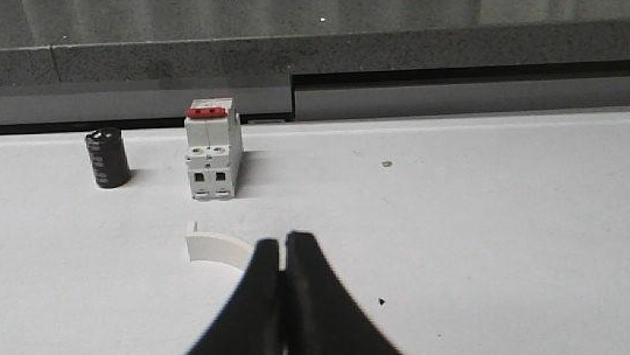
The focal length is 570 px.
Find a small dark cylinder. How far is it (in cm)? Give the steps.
Pixel: (105, 147)
Edges: (101, 128), (114, 187)
Size in the image = √((114 - 101)² + (187 - 128)²) = 60 px
True size ≈ 5.3 cm
Distance = focal length × true size / size in the image = 570 × 5.3 / 60 = 50.4 cm
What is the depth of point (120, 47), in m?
0.541
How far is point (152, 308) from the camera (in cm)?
37.1
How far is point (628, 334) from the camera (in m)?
0.327
